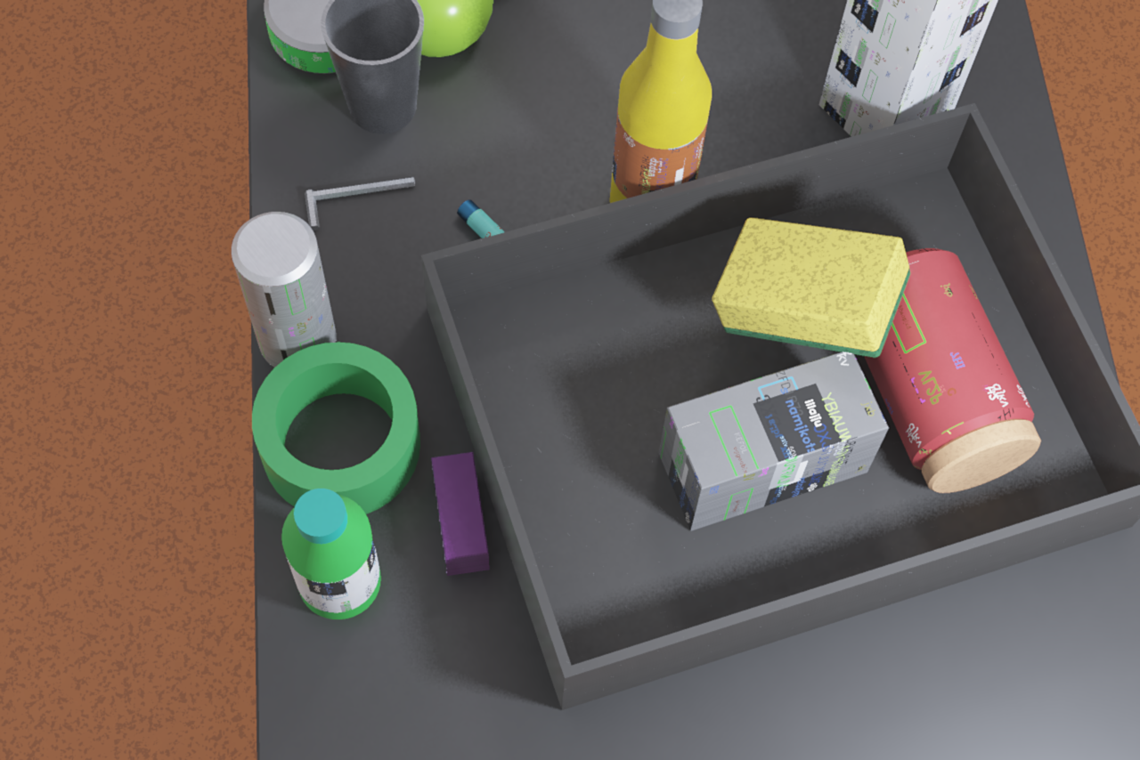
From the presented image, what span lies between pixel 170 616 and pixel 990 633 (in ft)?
3.80

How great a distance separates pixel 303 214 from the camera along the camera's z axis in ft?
4.09

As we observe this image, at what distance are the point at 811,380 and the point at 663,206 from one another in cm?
16.5

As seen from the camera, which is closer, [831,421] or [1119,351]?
[831,421]

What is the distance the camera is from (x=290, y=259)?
3.540ft

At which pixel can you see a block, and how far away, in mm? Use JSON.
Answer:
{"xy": [460, 513], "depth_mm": 1119}

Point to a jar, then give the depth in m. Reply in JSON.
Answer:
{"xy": [951, 381], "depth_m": 1.110}

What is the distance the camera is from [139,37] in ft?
7.74

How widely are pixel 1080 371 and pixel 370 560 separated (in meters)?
0.48

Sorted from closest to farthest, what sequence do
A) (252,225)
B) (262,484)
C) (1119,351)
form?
(252,225)
(262,484)
(1119,351)

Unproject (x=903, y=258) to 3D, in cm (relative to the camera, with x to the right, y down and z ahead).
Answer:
(21.4, -7.8, 111.9)

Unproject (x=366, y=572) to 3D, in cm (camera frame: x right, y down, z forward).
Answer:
(-12.5, 11.9, 107.5)

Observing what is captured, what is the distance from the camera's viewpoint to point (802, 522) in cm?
115.4

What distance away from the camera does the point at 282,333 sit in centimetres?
113.4

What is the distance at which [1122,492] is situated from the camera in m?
1.09

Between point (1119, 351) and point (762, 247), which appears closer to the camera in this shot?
point (762, 247)

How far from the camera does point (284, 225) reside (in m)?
1.09

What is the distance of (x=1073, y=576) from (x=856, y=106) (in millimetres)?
366

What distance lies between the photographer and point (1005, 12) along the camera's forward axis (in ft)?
4.39
